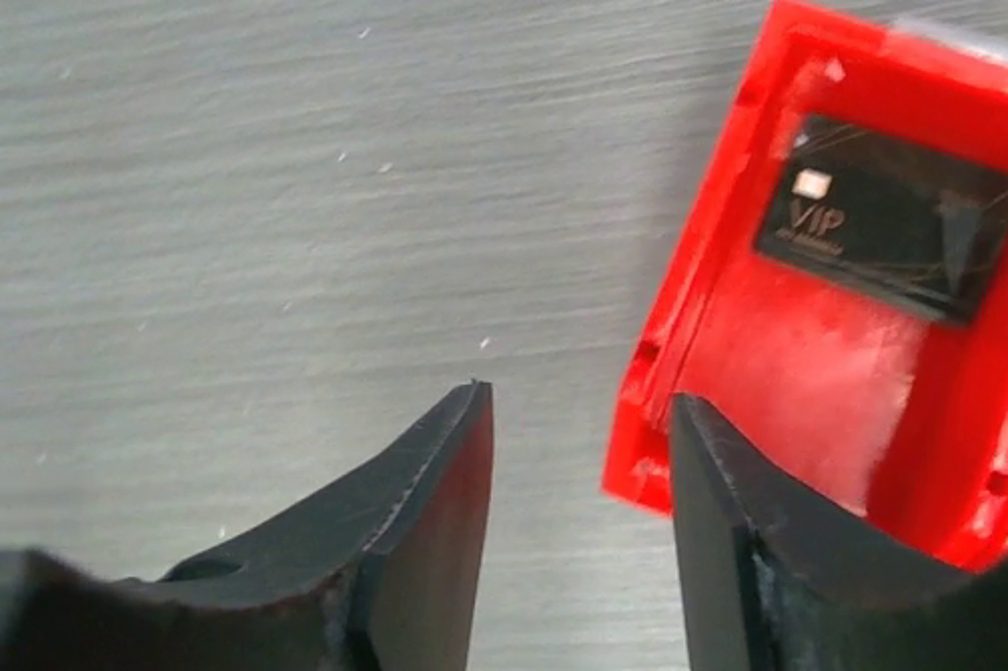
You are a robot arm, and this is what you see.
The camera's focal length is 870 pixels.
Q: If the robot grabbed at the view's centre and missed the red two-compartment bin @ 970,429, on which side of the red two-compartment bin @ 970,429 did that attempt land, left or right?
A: left
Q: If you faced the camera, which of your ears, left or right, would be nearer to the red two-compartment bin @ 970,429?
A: left
